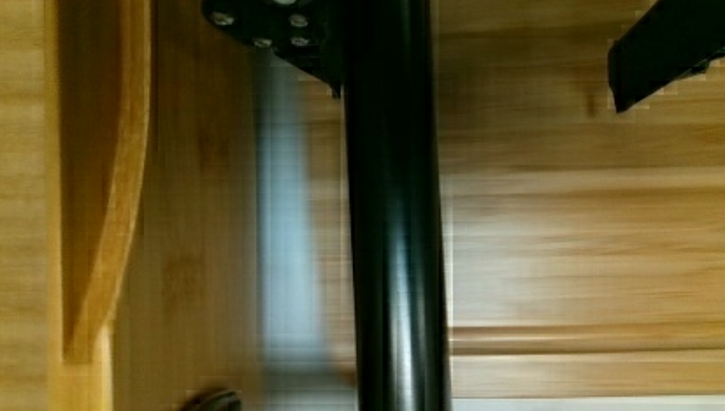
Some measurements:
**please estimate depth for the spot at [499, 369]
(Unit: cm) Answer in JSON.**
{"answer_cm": 19.1}

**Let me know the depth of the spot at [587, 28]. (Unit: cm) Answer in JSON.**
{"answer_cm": 19.3}

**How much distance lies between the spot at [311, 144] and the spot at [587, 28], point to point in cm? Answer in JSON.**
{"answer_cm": 10.7}

